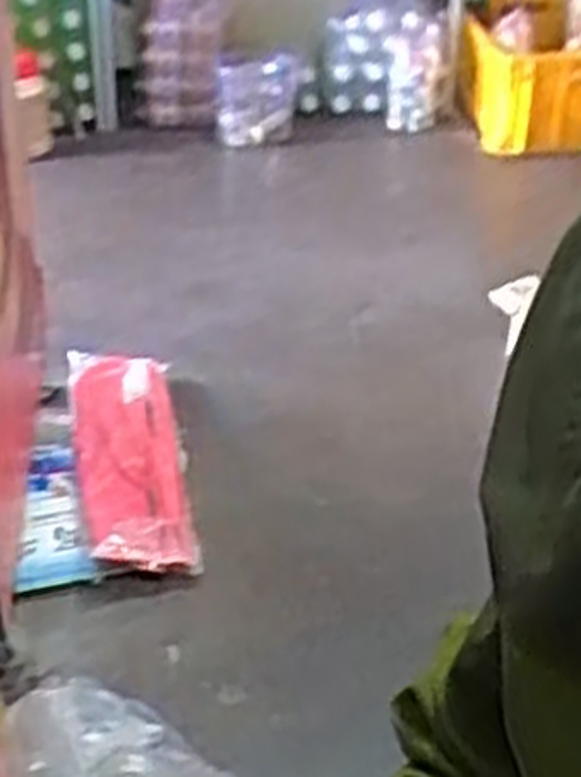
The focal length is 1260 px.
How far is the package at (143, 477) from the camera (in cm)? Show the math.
Endpoints: (111, 355), (148, 572)
Actual size ~ 27.4 cm
Apparent size = sqrt((148 - 111)**2 + (572 - 355)**2) = 220 px
Depth = focal length * actual size / apparent size = 1260 * 27.4 / 220 = 156.9 cm
